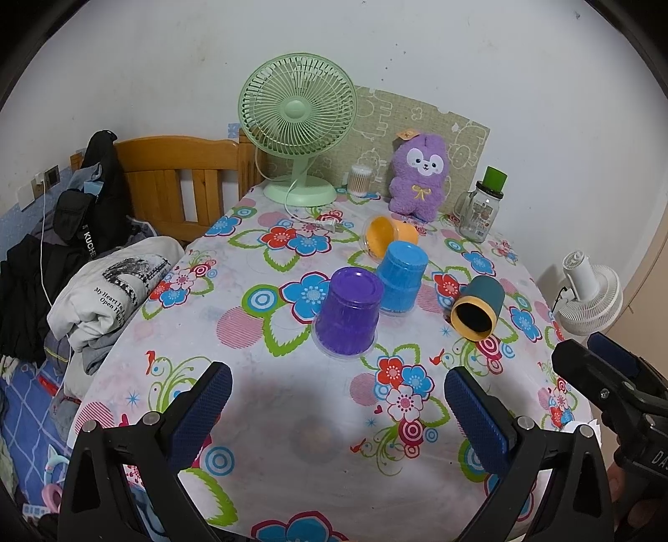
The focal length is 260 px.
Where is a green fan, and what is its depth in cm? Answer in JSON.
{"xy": [297, 124], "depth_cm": 38.3}
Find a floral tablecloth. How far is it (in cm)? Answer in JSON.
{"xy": [292, 417], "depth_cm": 21.7}
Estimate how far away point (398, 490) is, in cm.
17.3
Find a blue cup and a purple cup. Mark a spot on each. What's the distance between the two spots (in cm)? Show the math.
Blue cup: at (400, 278), depth: about 30.1 cm
Purple cup: at (349, 314), depth: about 24.0 cm
Offset in the image plane: about 7.4 cm
Depth offset = 30.1 - 24.0 = 6.1 cm
Total distance = sqrt(offset in the image plane^2 + depth offset^2) = sqrt(7.4^2 + 6.1^2) = 9.6 cm
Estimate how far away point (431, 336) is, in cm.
31.8
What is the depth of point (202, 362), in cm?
23.8
